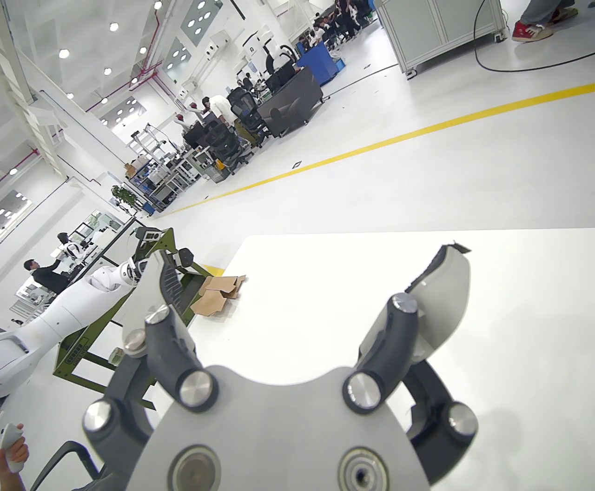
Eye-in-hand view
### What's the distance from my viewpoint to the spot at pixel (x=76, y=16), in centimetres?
345.4 cm or so.

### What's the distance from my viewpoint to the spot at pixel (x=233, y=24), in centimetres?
510.5 cm or so.

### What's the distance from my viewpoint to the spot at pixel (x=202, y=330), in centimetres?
65.6 cm or so.

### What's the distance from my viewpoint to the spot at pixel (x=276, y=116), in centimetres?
308.4 cm or so.

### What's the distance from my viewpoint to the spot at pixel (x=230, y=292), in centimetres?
66.7 cm or so.

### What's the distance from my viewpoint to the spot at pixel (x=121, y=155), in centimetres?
444.1 cm or so.

